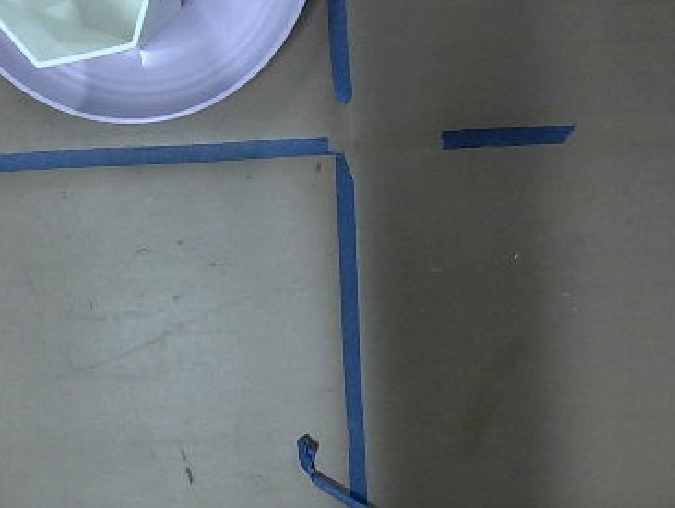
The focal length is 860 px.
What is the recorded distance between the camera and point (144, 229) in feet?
1.606

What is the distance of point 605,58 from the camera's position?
1.546ft

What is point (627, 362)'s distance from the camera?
0.508 m

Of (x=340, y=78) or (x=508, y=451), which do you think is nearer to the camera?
(x=340, y=78)

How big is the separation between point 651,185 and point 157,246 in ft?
0.931

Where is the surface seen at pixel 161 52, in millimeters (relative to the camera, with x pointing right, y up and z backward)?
(-96, 110, -465)

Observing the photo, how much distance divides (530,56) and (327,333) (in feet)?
0.637

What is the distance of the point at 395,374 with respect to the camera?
0.508 metres

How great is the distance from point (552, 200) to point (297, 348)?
17.0cm

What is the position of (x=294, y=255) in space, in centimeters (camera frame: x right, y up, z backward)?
(-2.5, -0.1, -49.3)

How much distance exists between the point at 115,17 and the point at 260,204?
128 millimetres

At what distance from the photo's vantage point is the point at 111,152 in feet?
1.575

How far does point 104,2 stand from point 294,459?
28.4cm

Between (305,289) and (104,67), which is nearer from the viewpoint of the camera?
(104,67)

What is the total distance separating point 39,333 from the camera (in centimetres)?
50.2

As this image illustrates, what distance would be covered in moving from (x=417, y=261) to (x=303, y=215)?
71mm

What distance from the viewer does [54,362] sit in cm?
50.5

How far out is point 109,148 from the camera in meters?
0.479

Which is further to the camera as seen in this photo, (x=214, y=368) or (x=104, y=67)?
(x=214, y=368)

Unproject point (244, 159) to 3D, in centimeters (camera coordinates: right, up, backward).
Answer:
(-5.3, 5.3, -48.1)

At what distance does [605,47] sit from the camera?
47.0cm
